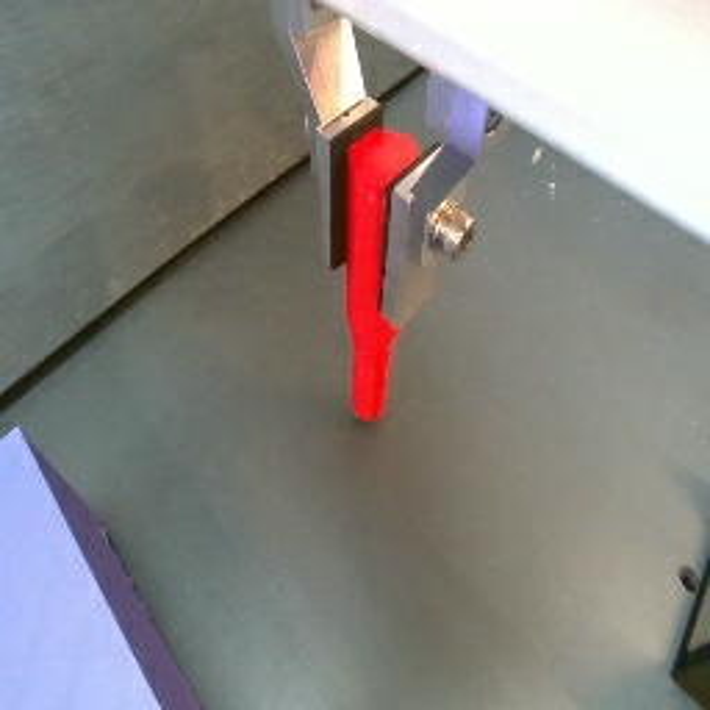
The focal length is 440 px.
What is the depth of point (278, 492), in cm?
19.2
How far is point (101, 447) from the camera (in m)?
0.205
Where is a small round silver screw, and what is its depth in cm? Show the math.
Position in the image: (450, 228)
Edge pixels: (430, 215), (471, 248)
Apparent size = √((471 − 430)² + (248 − 215)²) = 53 px
Real size ≈ 1.4 cm
Depth = focal length × real size / apparent size = 440 × 1.4 / 53 = 11.6 cm
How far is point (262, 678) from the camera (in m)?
0.157
